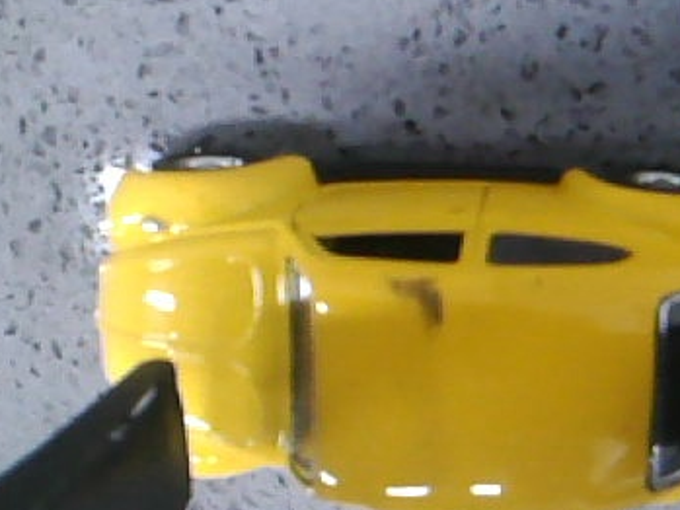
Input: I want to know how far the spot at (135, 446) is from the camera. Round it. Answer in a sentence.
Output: Along the camera's viewing axis, the spot at (135, 446) is 0.10 m out.
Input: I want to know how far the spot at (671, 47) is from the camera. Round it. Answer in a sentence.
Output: Along the camera's viewing axis, the spot at (671, 47) is 0.14 m out.
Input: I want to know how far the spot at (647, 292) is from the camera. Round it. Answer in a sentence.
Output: Along the camera's viewing axis, the spot at (647, 292) is 0.12 m out.
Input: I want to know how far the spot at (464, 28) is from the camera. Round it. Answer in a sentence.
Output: Along the camera's viewing axis, the spot at (464, 28) is 0.15 m out.
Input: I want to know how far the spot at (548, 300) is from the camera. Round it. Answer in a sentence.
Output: Along the camera's viewing axis, the spot at (548, 300) is 0.12 m out.
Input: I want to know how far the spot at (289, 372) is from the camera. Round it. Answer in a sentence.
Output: Along the camera's viewing axis, the spot at (289, 372) is 0.13 m out.
